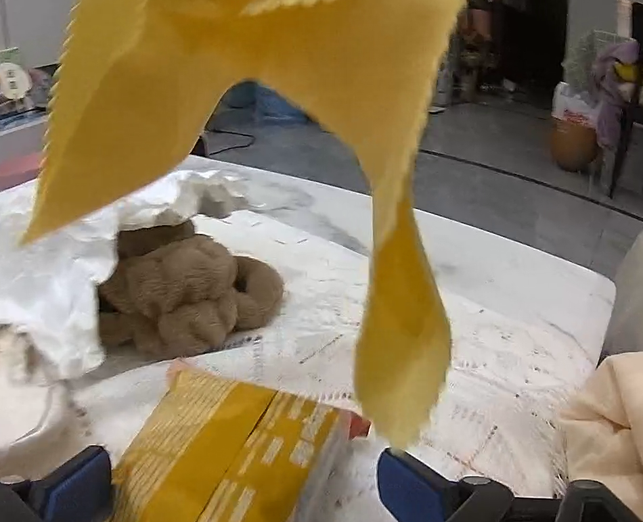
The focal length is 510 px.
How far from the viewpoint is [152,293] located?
218 mm

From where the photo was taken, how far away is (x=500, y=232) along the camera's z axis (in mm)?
1525

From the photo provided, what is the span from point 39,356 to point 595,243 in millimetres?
1711

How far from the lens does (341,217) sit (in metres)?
0.423

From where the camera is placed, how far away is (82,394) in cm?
20.6

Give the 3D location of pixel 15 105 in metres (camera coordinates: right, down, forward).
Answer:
(-1.070, -0.609, 1.543)

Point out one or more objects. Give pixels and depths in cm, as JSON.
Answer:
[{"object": "yellow box", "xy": [230, 493], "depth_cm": 13.7}, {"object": "brown plush toy", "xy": [189, 297], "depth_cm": 22.2}]

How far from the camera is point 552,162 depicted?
2412 mm

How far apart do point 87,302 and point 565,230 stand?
1.691 meters

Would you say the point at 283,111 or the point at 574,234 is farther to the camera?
the point at 283,111

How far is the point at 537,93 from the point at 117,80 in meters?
5.536

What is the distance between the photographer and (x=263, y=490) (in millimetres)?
140

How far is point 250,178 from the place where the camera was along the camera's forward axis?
514 millimetres

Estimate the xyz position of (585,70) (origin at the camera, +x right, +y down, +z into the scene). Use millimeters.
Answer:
(1317, -971, 2140)

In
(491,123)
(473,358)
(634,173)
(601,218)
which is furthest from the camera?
(491,123)

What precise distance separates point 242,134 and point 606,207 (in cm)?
171.1

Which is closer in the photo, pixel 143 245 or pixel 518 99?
pixel 143 245

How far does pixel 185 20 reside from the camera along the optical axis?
0.339ft
